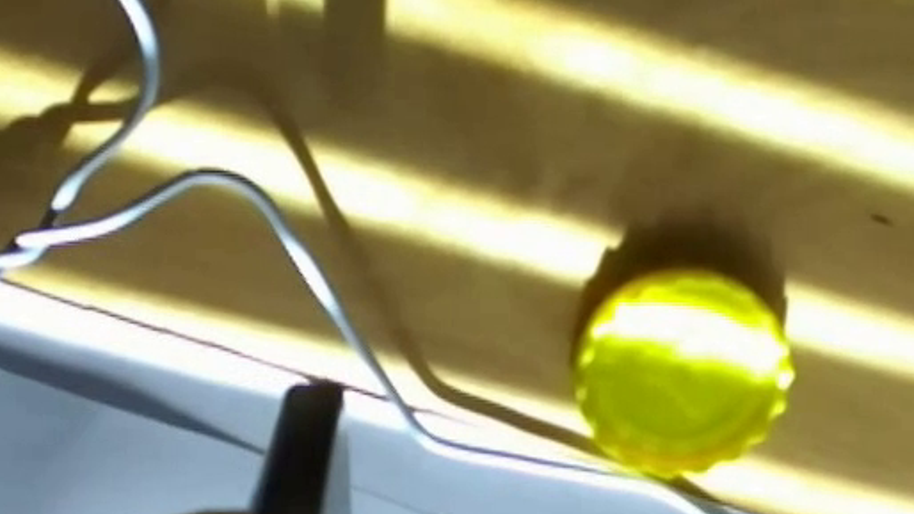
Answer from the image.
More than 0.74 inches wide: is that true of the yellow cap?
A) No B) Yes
B
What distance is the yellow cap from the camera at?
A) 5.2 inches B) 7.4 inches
B
